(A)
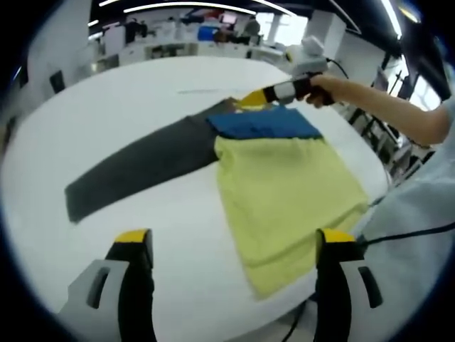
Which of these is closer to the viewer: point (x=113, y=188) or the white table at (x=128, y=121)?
point (x=113, y=188)
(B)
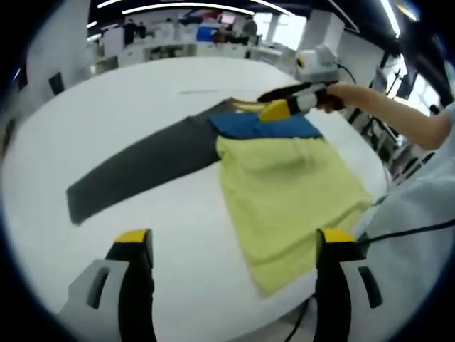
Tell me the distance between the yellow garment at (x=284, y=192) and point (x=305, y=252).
11.1 cm
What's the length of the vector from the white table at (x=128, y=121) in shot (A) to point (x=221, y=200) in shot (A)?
29.8 cm
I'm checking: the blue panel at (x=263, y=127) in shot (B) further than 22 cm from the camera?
yes
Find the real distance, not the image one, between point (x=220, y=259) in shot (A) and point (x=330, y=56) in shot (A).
484.8 cm
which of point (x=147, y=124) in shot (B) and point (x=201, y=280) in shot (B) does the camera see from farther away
point (x=147, y=124) in shot (B)
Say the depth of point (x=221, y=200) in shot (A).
22.3 cm
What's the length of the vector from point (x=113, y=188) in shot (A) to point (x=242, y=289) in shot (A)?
24.2 cm
